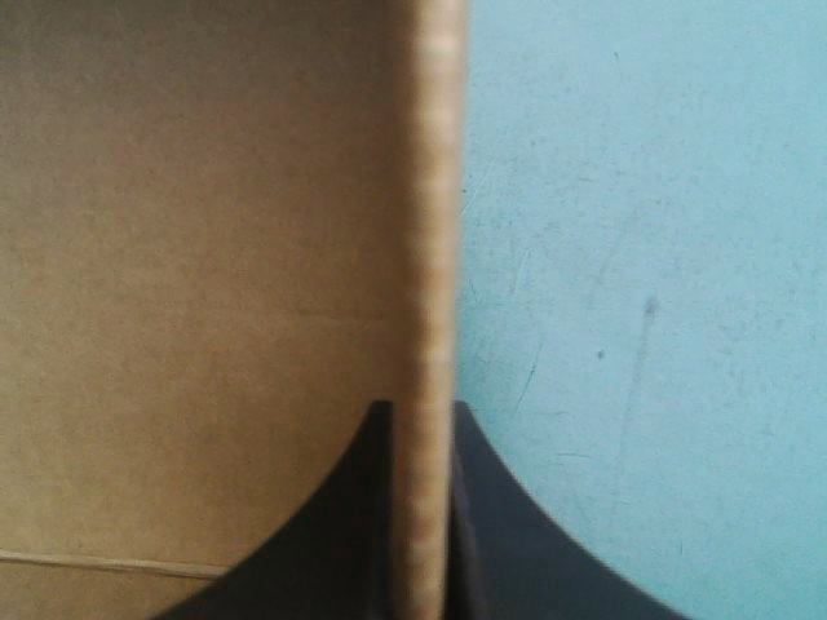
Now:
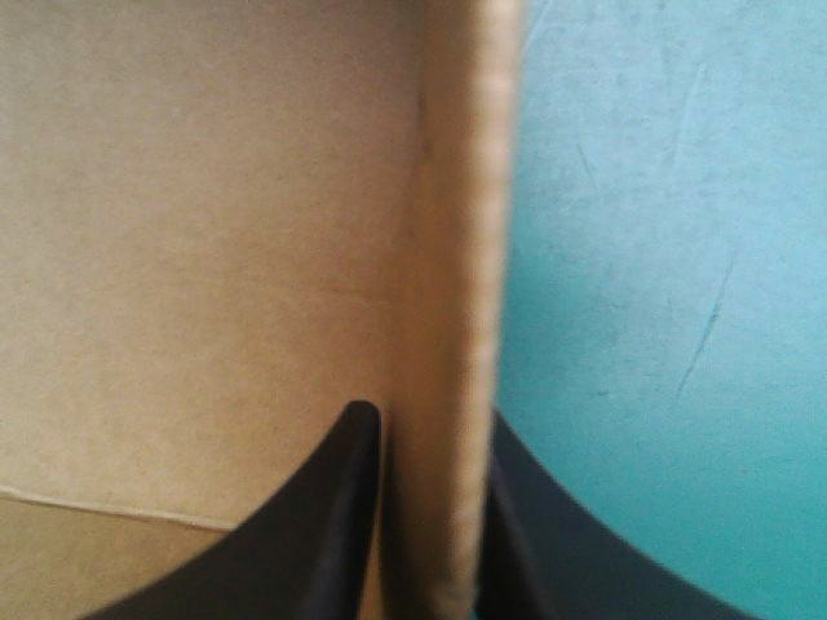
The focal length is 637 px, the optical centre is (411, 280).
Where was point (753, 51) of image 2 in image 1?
[548, 246]
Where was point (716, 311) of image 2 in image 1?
[533, 368]
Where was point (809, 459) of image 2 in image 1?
[583, 454]
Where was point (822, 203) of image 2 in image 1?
[582, 318]
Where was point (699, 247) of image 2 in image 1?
[525, 334]
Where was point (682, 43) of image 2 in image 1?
[516, 239]
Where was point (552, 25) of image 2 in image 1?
[459, 225]
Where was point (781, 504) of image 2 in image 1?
[569, 480]
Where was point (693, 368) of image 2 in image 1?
[522, 398]
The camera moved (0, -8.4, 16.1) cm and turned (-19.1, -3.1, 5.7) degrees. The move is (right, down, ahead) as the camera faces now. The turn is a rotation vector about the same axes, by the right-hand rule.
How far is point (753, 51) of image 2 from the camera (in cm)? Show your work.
Same point in image 1: (548, 246)
Lens distortion: small
With the camera's turn undone = (548, 246) rotated by (19.1, 3.1, -5.7) degrees = (582, 2)
Shift in x = 582 - 753 = -171 px
Pixels from centre = 582 - 411 = 171 px
Depth = (focal length * move right - pixels from centre * move ahead) / shift = (637 * 0 - 171 * 16.1) / (-171) = (0 - 2753.1) / (-171) = -2753.1 / (-171) = 16.1 cm
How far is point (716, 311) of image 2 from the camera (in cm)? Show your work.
Same point in image 1: (533, 368)
Lens distortion: small
With the camera's turn undone = (533, 368) rotated by (19.1, 3.1, -5.7) degrees = (569, 139)
Shift in y = 139 - 311 = -172 px
Pixels from centre = 139 - 280 = -141 px
Depth = (focal length * move down - pixels from centre * move ahead) / shift = (637 * (-8.4) - (-141) * 16.1) / (-172) = (-5350.8 - (-2270.1)) / (-172) = -3080.7 / (-172) = 17.9 cm
